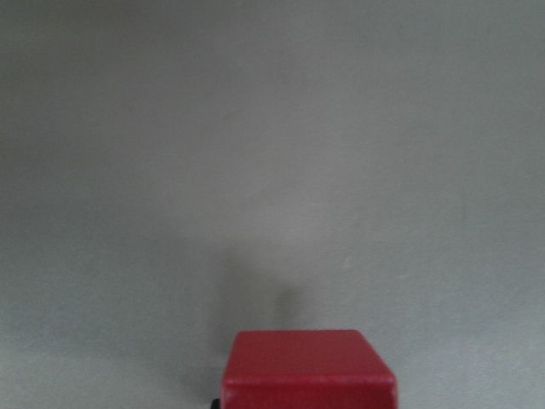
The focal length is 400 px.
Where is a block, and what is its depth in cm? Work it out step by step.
Pixel: (278, 370)
Edge pixels: (226, 369), (389, 369)
Size in pixels = 389 - 226 = 163 px
Real size ~ 4.7 cm
Depth = focal length * real size / size in pixels = 400 * 4.7 / 163 = 11.5 cm
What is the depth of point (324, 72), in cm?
18.4
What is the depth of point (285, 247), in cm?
18.1
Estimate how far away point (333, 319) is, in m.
0.182
